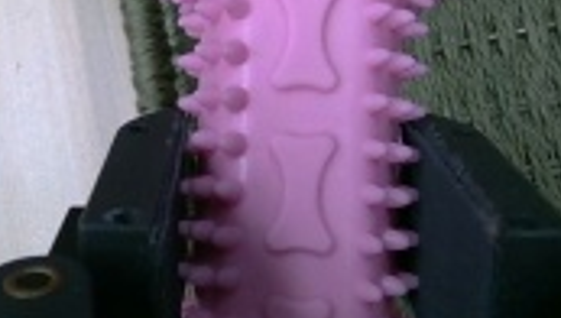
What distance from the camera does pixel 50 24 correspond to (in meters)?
0.277

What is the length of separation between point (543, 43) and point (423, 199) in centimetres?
20.1

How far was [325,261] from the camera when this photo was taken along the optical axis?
0.259 feet

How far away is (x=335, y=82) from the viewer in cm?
8.0

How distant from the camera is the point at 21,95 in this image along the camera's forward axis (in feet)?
0.902

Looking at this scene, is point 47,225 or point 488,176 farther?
point 47,225

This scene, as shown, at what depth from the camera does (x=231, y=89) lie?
0.264ft

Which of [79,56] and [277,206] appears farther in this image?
[79,56]

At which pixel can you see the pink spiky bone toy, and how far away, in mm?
(309, 50), 81 mm

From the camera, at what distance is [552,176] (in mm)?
257

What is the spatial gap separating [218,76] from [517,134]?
19.8 centimetres

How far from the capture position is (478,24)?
0.864 ft

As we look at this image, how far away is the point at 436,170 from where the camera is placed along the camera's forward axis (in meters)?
0.080

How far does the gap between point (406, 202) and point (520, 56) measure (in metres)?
0.198

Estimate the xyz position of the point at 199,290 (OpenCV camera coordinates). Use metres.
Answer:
(-0.009, 0.015, 0.081)

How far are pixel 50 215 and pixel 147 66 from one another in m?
0.143

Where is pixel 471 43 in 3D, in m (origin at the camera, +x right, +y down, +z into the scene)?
(0.069, -0.043, 0.263)
